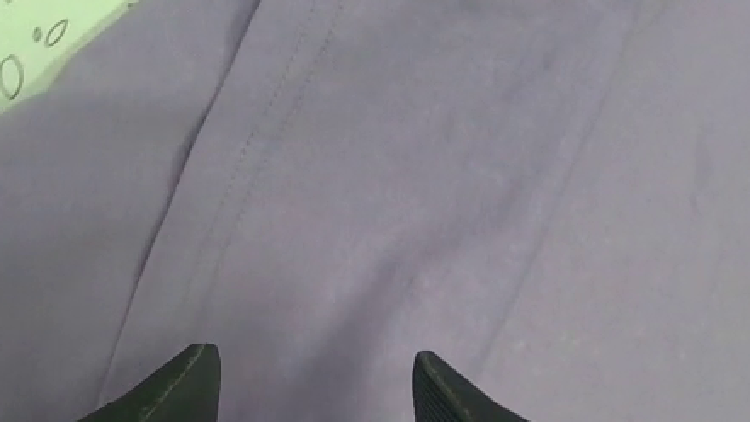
Laterally, the cloth @ 419,114 lies away from the gripper tips by 3.1 cm right.
